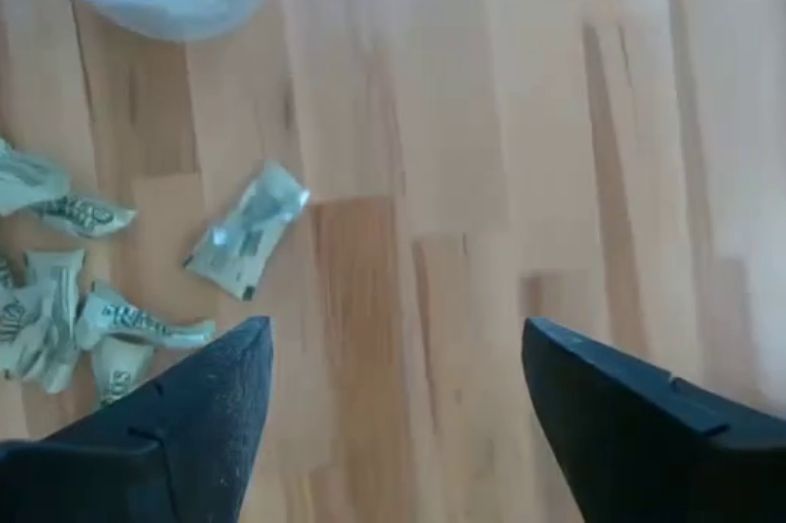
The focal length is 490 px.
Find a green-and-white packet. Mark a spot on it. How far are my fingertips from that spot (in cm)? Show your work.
Where the fingertips would meet: at (400, 335), depth ≈ 10.9 cm
Green-and-white packet: at (111, 317), depth ≈ 20.0 cm
Forward = object depth - fingertip depth = 20.0 - 10.9 = 9.1 cm
Right of the fingertips ≈ -10.9 cm
Down from the fingertips ≈ 0.8 cm
Distance = √(forward² + right² + down²) = √(9.1² + (-10.9)² + 0.8²) = 14.2 cm
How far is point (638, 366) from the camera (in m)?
0.08
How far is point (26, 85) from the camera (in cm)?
20.5
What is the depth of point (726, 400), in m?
0.07
